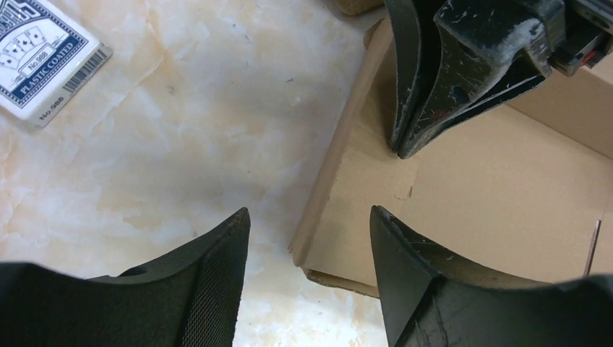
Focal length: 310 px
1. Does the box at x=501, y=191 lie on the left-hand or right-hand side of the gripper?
Right.
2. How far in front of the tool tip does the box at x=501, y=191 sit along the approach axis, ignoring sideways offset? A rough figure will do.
Estimated 3 in.
